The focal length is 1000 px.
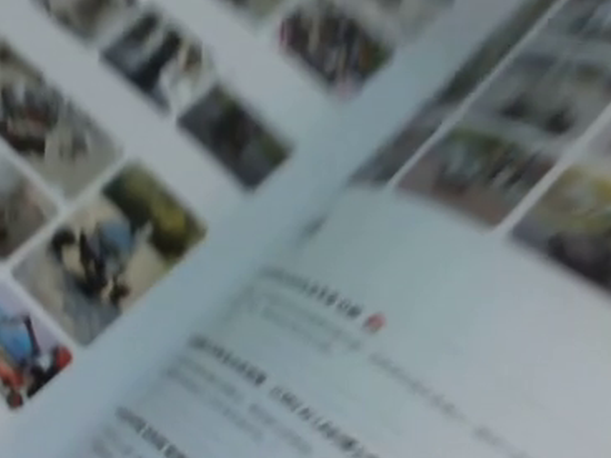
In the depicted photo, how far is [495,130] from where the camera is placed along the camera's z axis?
326 millimetres

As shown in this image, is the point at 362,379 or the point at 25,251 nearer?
the point at 362,379

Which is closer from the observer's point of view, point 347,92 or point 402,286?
point 402,286

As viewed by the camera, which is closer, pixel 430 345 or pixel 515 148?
pixel 430 345

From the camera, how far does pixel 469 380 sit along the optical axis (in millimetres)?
276

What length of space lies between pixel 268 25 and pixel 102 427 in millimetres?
161

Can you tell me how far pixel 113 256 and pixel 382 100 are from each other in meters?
0.11

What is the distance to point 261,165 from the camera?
361 millimetres

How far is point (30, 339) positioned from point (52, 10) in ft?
0.44

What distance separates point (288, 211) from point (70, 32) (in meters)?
0.11

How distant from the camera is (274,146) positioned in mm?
364

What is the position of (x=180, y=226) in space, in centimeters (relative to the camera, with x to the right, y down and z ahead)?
(-4.4, -0.1, 35.2)

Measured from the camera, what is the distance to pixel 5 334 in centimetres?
33.8

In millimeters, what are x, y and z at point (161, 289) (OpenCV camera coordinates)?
(-50, 21, 345)

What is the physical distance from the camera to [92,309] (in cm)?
34.1

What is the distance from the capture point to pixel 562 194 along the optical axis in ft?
0.98

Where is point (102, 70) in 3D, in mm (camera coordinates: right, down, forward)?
(-76, -59, 379)

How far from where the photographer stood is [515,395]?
270 mm

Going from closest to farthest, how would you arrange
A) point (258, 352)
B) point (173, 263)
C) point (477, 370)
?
point (477, 370)
point (258, 352)
point (173, 263)

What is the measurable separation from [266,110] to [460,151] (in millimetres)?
78

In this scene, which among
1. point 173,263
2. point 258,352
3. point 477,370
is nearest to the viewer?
point 477,370

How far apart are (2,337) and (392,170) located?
14.4cm

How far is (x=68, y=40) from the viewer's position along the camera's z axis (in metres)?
0.39
